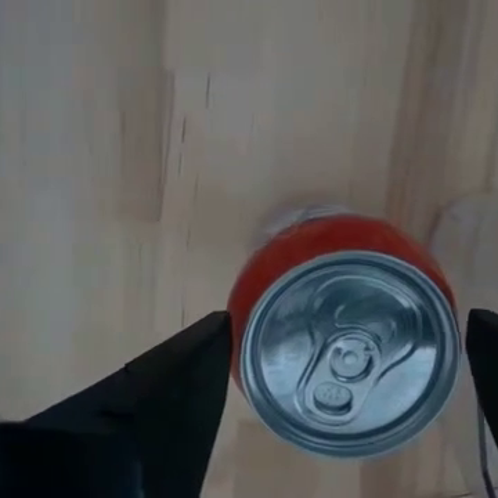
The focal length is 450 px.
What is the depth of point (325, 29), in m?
0.211
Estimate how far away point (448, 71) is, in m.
0.217
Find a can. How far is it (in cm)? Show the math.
Position in the image: (346, 343)
Edge pixels: (245, 265), (442, 408)
Apparent size = √((442 − 245)² + (408 − 265)²) = 243 px
True size ≈ 6.2 cm
Distance = focal length × true size ÷ apparent size = 450 × 6.2 ÷ 243 = 11.5 cm
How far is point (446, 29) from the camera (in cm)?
21.3
